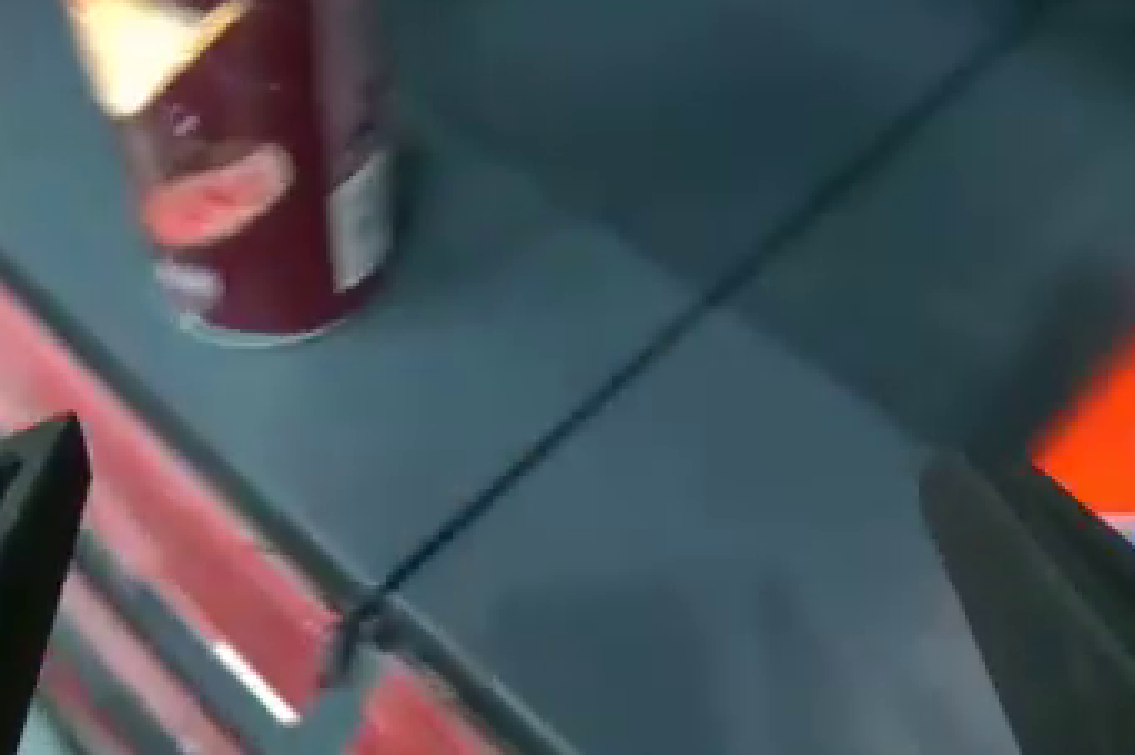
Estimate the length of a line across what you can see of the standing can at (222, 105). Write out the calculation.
Actual size ≈ 5.8 cm
Edge pixels: (118, 123), (381, 80)
Size in pixels = √((381 − 118)² + (123 − 80)²) = 266 px
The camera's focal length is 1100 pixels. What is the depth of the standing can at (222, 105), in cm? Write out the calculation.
Depth = focal length × actual size / size in pixels = 1100 × 5.8 / 266 = 24.0 cm
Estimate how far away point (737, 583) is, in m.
0.252
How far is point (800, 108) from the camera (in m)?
0.339
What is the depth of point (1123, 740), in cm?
8.7
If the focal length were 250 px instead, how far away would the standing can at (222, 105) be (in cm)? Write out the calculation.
Depth = focal length × actual size / size in pixels = 250 × 5.8 / 266 = 5.5 cm
